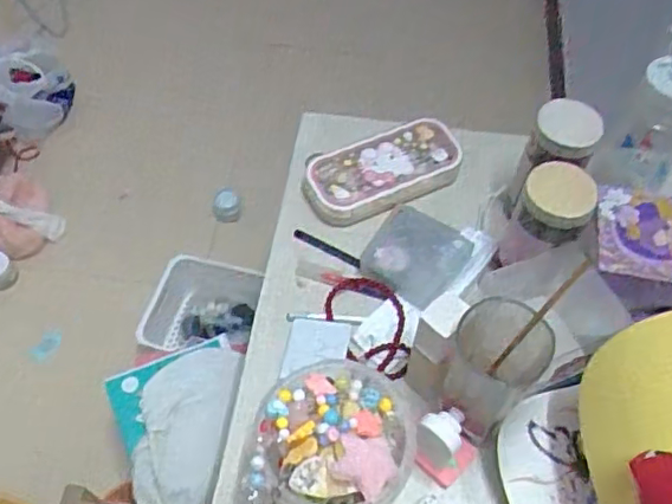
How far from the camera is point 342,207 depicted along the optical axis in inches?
27.28

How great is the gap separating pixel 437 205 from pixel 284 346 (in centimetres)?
26.0

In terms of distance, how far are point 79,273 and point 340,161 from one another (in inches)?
41.80

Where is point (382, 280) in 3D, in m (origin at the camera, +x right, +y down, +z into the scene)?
(0.045, 0.028, 0.649)

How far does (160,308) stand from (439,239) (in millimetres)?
904

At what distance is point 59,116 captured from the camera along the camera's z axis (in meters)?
1.76

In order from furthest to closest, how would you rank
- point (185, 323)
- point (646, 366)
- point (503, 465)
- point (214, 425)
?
point (185, 323) → point (214, 425) → point (503, 465) → point (646, 366)

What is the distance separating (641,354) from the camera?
1.602ft

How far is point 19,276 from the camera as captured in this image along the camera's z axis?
152.9 cm

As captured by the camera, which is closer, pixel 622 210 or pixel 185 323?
pixel 622 210

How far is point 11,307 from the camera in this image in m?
1.51

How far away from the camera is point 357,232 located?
27.64 inches

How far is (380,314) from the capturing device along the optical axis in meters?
0.64

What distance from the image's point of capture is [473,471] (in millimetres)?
554

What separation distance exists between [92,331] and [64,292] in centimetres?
11.4

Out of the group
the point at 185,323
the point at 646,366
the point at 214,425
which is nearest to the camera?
the point at 646,366

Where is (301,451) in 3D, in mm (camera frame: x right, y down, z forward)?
(-23, 133, 450)

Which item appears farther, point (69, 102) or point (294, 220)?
point (69, 102)

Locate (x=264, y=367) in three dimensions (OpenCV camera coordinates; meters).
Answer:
(-0.064, 0.103, 0.602)

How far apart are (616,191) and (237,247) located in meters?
1.12

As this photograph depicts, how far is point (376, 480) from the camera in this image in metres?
0.43

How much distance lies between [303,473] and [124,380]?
2.482ft

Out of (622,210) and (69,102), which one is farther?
(69,102)
